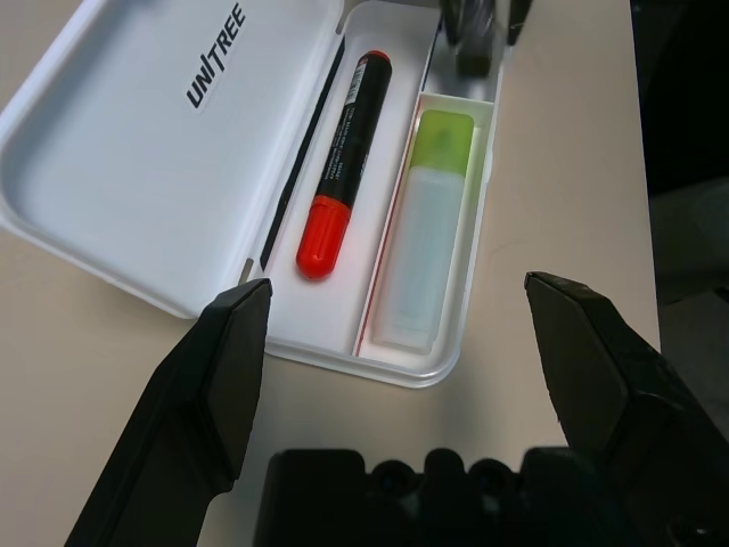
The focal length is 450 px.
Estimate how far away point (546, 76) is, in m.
0.242
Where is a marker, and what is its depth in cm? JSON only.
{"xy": [330, 211], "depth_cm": 18.6}
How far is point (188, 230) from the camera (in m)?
0.159
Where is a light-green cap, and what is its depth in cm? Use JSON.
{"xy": [444, 137], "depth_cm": 20.5}
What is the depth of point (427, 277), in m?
0.185
